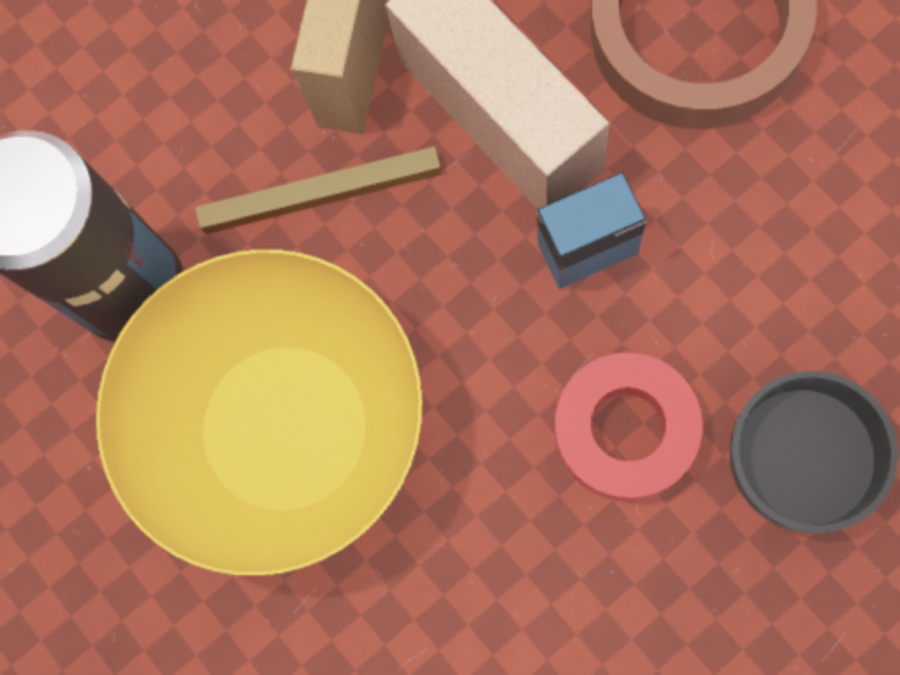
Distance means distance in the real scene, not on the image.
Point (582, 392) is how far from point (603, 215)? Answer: 77 millimeters
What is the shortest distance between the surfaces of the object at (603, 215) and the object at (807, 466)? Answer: 81 millimeters
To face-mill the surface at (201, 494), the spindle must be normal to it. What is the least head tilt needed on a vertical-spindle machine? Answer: 50 deg
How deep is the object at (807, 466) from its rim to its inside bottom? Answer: 22 millimeters
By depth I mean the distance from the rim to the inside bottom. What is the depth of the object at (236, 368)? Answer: 53 millimeters
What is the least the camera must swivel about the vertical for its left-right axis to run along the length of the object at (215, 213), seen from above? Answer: 13 deg
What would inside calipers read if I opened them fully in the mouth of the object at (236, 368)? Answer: 130 millimeters
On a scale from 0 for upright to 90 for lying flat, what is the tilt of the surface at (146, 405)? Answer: 31 deg
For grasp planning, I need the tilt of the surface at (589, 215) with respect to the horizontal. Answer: 0 deg
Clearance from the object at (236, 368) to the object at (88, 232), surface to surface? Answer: 8 millimeters
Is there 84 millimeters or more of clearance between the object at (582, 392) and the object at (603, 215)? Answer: no
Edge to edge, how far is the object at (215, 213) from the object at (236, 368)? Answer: 48 millimeters
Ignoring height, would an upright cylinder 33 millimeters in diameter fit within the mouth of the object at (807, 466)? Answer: yes
